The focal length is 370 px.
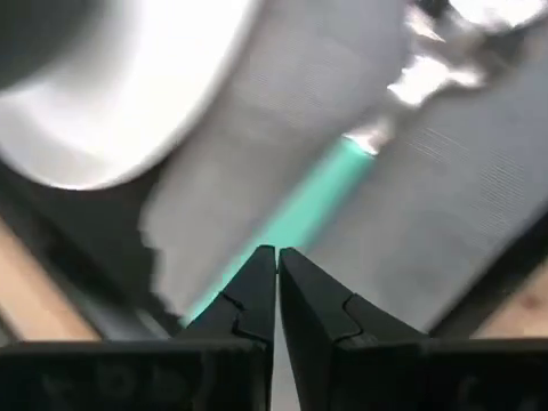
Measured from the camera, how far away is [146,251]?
203mm

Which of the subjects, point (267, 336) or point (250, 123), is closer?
point (267, 336)

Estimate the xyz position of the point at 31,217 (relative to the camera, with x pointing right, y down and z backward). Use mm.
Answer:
(-174, 9, -253)

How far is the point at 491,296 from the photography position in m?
0.119

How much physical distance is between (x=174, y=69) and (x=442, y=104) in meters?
0.112

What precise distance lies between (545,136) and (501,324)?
5.9cm

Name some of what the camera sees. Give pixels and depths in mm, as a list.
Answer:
- green-handled utensil (309, 204): 139 mm
- grey napkin (478, 195): 115 mm

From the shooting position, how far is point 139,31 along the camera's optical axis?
17.3cm

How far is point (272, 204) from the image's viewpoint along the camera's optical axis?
154 millimetres

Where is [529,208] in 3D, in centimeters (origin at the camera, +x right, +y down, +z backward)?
(7.2, 0.1, -11.0)

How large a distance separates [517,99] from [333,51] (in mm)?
58

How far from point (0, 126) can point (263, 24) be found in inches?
7.38

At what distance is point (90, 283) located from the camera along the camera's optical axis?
23.1 cm

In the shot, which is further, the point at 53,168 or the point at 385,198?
the point at 53,168

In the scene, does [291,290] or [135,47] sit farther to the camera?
[135,47]

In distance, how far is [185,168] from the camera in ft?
0.576

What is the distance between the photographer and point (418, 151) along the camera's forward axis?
0.123 m

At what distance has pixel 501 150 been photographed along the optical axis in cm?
11.1
